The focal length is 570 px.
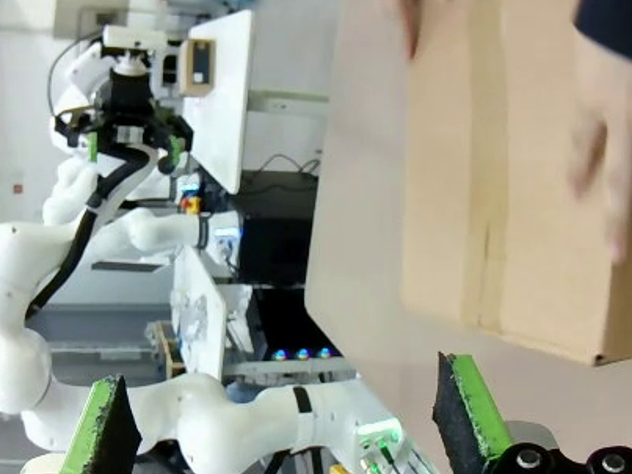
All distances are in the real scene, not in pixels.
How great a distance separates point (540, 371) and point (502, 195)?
190mm

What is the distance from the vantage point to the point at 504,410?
1.750 ft

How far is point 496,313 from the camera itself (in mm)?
402

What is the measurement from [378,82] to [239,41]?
1.148 metres

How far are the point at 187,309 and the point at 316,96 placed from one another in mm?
1326

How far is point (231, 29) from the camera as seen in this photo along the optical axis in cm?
189.1

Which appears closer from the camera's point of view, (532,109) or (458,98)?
(532,109)

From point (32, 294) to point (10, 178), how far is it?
219.56 inches

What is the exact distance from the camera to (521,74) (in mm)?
380

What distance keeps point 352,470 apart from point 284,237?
1.071 meters

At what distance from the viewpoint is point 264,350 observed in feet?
7.940

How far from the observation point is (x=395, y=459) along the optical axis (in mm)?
956

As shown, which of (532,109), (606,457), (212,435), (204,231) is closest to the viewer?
(606,457)

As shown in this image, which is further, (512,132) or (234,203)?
(234,203)

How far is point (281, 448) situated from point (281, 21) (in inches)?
133.57

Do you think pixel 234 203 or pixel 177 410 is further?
pixel 234 203

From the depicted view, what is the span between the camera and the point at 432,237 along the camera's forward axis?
0.492 m

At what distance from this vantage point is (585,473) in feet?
0.297

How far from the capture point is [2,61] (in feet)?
16.790

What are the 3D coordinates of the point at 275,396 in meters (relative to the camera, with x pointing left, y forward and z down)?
(0.064, 0.905, 0.260)

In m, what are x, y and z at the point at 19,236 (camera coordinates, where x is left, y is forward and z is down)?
(0.396, 0.691, -0.002)

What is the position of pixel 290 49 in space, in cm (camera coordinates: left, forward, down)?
(14.8, 357.0, -122.0)

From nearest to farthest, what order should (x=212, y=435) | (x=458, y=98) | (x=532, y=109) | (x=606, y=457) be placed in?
(x=606, y=457) → (x=532, y=109) → (x=458, y=98) → (x=212, y=435)
